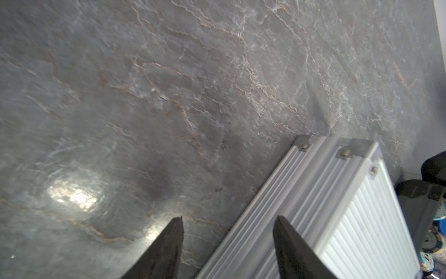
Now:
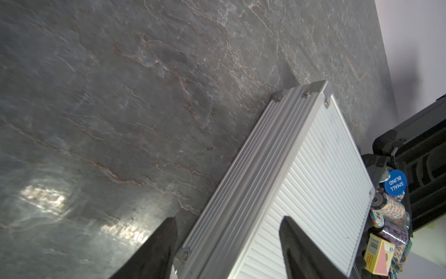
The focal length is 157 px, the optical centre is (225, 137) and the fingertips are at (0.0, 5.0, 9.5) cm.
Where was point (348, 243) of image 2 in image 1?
out of view
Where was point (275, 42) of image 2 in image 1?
[304, 51]
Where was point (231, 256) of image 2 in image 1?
out of view
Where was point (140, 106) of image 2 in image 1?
[132, 146]
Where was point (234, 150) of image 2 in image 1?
[249, 189]
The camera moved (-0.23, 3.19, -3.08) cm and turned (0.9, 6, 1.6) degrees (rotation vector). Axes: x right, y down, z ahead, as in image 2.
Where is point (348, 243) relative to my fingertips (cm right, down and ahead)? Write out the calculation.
In image 1: out of view, so can't triangulate
Depth ≈ 20.5 cm
Right of the camera ≈ 16.2 cm
Down from the camera ≈ 13.0 cm
Offset = (right, down, depth) - fingertips = (16.2, 13.0, 20.5) - (0.0, 5.0, 9.5) = (16.2, 8.0, 11.0) cm
If I closed now, would that point be between the fingertips? no
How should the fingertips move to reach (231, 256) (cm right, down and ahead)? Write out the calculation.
In image 1: out of view, so can't triangulate
Depth ≈ 11.0 cm
Right of the camera ≈ 0.4 cm
Down from the camera ≈ 7.8 cm
Offset = (right, down, depth) - fingertips = (0.4, 7.8, 11.0) - (0.0, 5.0, 9.5) = (0.4, 2.8, 1.5) cm
If I closed now, would that point be between the fingertips? no
